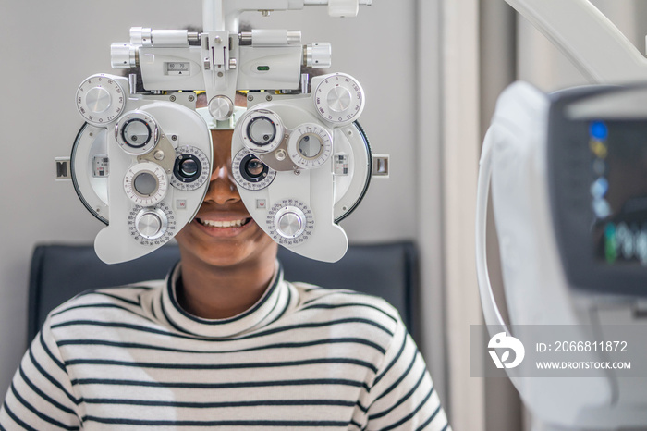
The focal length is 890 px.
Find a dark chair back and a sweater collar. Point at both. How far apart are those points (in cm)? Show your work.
Dark chair back: pixel (344, 273), depth ≈ 121.8 cm
Sweater collar: pixel (230, 324), depth ≈ 99.1 cm
Offset across the image ≈ 13.8 cm
Depth offset = 121.8 − 99.1 = 22.7 cm
Distance = √(offset across the image² + depth offset²) = √(13.8² + 22.7²) = 26.6 cm
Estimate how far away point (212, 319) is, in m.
1.007
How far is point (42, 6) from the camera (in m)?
1.313
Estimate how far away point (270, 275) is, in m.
1.028
